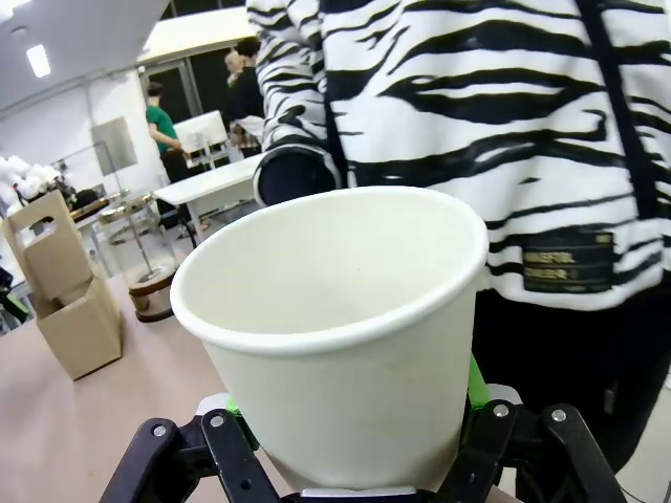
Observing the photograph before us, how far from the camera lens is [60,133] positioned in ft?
15.461

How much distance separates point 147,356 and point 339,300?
14.67 inches

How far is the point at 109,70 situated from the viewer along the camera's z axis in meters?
4.893

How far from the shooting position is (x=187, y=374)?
0.369m

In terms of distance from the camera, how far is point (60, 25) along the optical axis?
250.2 centimetres

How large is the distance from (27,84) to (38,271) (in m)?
5.620

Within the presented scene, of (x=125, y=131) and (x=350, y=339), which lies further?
(x=125, y=131)

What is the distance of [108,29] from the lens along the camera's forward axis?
3240mm

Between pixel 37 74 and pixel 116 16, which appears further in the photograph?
pixel 37 74

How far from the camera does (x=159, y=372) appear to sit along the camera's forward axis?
1.253ft

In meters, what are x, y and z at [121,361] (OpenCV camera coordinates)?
(-0.271, 0.128, 0.418)

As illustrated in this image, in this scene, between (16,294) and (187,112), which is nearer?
(16,294)

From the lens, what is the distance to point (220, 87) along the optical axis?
19.897 feet

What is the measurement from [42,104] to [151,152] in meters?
2.170

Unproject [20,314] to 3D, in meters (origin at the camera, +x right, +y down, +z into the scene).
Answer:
(-0.409, 0.072, 0.369)

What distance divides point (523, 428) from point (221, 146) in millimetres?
5598

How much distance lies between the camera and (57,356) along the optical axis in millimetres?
378
